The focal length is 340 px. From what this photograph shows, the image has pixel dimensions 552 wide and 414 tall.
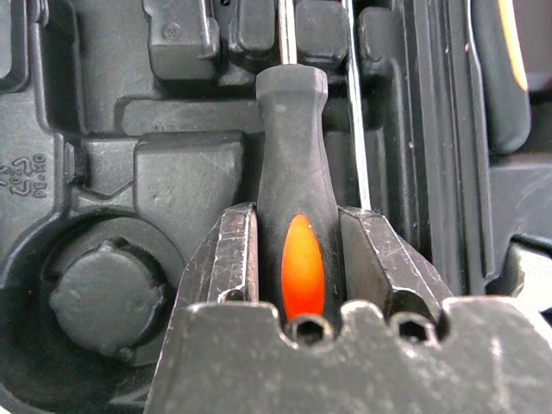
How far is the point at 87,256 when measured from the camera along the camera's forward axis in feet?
0.329

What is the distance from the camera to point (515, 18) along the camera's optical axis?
122 mm

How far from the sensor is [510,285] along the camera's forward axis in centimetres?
11.2

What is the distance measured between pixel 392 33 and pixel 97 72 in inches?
4.05

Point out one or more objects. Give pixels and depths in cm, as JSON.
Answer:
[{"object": "screwdriver", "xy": [291, 172], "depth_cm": 8.8}]

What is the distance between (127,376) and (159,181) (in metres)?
0.059

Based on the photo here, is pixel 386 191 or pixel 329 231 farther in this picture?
pixel 386 191

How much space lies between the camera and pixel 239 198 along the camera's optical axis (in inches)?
4.21

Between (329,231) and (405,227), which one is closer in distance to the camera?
(329,231)

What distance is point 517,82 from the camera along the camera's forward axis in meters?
0.111

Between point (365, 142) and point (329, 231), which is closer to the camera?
point (329, 231)

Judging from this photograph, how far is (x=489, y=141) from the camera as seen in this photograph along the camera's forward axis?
11.4cm

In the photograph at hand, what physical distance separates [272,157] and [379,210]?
50 millimetres

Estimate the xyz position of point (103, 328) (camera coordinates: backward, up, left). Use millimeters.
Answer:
(-98, -36, 48)

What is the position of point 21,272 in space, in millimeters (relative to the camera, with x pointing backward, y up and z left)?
(-100, -21, 74)

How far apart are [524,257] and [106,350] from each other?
5.36 inches

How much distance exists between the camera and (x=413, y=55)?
0.371 ft

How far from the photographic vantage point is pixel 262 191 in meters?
0.091
